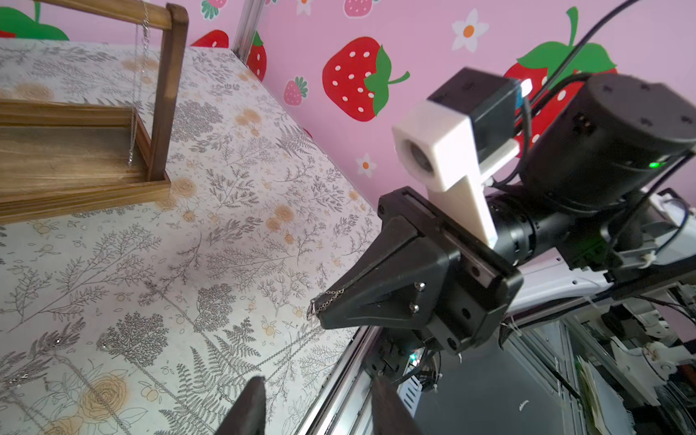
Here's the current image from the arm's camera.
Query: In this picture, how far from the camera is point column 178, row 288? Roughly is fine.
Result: ~35 centimeters
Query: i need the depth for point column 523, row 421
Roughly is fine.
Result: ~58 centimeters
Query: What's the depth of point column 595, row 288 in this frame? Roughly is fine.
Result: ~22 centimeters
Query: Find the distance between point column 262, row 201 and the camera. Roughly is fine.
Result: ~51 centimeters
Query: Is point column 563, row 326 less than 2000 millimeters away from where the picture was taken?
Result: yes
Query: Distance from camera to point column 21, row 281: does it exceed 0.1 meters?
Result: yes
